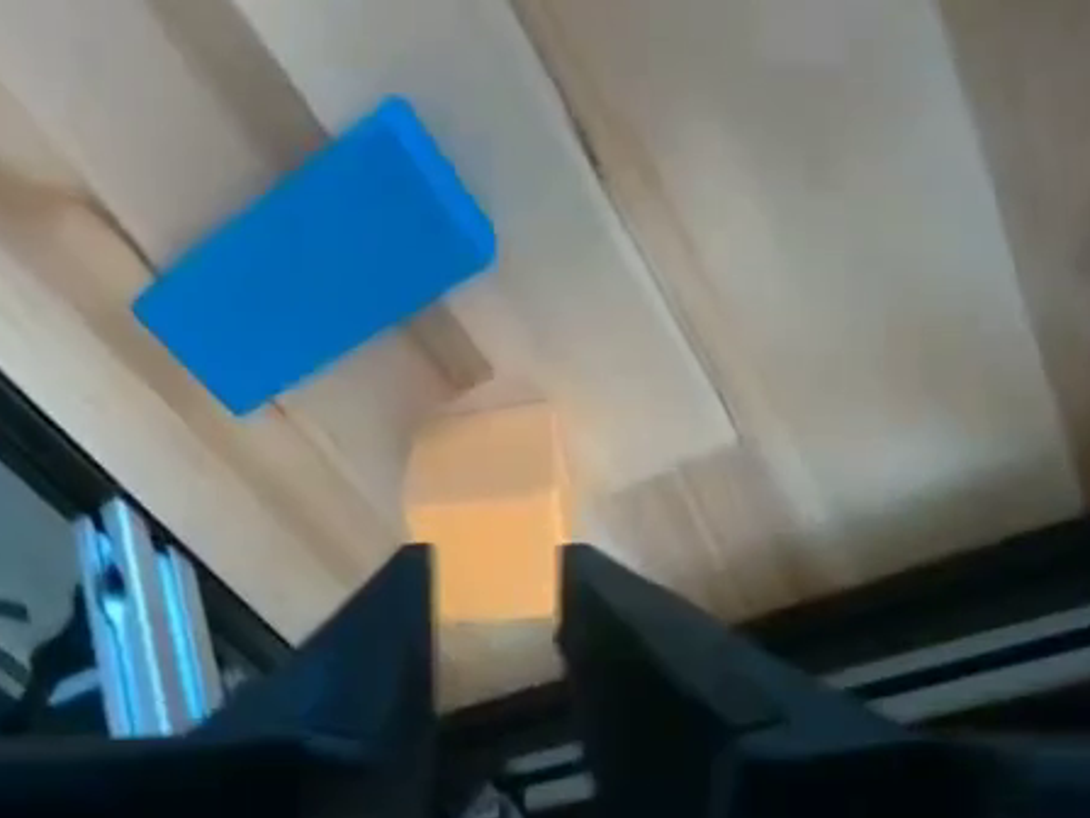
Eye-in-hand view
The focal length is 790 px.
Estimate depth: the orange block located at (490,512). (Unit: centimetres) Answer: 13.6 cm
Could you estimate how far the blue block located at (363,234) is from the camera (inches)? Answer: 5.2 in
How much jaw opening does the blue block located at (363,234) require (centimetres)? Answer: 2.9 cm
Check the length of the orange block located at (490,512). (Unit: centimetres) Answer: 4.1 cm
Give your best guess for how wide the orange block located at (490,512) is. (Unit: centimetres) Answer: 2.8 cm
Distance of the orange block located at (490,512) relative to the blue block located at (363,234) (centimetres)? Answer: 5.1 cm
